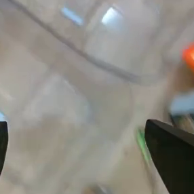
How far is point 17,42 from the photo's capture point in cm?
28.6

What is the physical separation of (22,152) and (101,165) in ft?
0.338

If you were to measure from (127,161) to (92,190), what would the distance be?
5.9 centimetres

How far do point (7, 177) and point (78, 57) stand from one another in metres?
0.183

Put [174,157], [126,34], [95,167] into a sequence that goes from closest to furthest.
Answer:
[174,157] < [95,167] < [126,34]

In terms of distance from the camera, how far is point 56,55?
296mm

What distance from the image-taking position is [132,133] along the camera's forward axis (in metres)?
0.308

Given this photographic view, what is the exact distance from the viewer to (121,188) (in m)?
0.296

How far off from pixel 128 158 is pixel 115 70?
0.120 metres

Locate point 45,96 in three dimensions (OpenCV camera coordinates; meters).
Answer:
(-0.069, 0.000, 0.287)

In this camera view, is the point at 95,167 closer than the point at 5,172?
No

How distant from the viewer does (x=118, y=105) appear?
12.16 inches

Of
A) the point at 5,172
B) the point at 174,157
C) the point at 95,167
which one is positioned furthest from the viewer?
the point at 95,167

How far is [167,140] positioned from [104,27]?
9.83 inches

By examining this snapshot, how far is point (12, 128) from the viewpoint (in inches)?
10.72

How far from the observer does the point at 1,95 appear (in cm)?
27.4

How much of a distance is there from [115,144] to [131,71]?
0.103 metres

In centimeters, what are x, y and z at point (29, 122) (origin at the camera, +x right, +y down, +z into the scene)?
(-8.8, 3.3, 27.8)

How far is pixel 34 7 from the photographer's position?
297 millimetres

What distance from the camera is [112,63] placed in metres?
0.313

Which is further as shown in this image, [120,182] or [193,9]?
[193,9]

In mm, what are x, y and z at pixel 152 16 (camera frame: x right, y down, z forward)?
(79, -117, 334)
